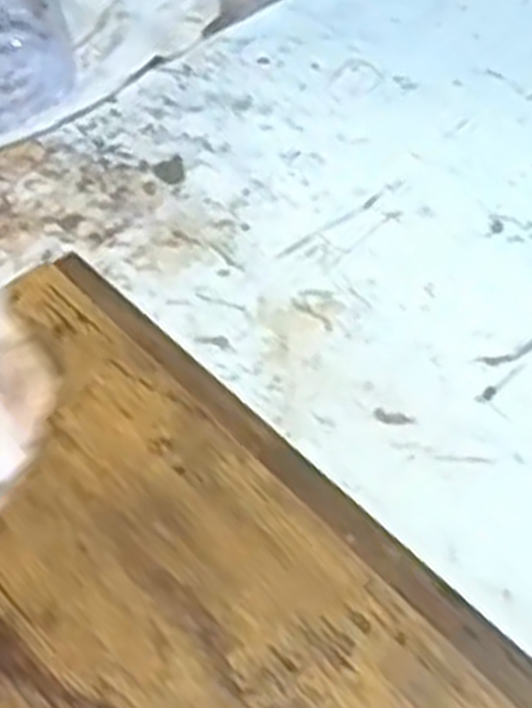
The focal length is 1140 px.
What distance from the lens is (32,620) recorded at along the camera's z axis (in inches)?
16.22

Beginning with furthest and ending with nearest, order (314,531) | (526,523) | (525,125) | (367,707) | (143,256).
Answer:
(525,125) > (143,256) > (526,523) > (314,531) > (367,707)

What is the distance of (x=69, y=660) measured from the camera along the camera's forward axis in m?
0.405

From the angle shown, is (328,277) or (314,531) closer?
(314,531)

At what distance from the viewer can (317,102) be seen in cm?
79.1

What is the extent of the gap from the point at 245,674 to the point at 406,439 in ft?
0.758

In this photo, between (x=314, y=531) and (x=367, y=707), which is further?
(x=314, y=531)

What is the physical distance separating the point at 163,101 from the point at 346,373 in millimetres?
257

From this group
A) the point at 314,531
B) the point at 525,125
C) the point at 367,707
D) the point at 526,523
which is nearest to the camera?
the point at 367,707

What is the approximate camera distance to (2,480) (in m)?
0.431

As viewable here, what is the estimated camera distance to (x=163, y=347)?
0.516 meters

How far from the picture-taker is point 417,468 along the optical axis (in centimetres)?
60.3

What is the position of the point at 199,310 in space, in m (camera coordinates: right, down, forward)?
(-0.039, -0.026, 0.659)

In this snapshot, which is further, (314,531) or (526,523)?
(526,523)

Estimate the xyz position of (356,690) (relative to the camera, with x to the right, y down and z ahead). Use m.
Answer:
(0.031, 0.117, 0.408)

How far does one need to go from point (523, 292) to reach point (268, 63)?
0.262 meters

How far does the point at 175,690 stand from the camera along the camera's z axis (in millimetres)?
401

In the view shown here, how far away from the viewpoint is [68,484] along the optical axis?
450 millimetres

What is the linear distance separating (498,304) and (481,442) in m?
0.104

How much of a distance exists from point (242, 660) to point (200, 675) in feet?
0.052

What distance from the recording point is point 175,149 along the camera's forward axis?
749 mm

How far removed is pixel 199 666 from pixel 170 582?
0.034 meters

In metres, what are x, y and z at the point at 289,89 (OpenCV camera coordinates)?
(0.017, -0.188, 0.798)
